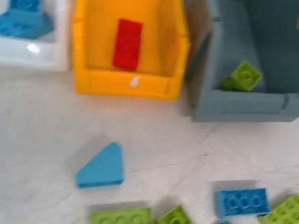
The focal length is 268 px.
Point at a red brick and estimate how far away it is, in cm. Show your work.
Pixel: (127, 43)
Edges: (115, 43), (140, 46)
Span in pixels = √((140 − 115)² + (46 − 43)²) = 25 px
True span ≈ 3.1 cm
Distance = focal length × true span / span in pixels = 268 × 3.1 / 25 = 33.2 cm
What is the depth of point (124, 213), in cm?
28.5
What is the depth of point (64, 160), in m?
0.29
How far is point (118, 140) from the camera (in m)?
0.32
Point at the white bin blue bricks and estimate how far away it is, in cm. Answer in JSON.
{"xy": [22, 14], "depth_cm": 28.4}
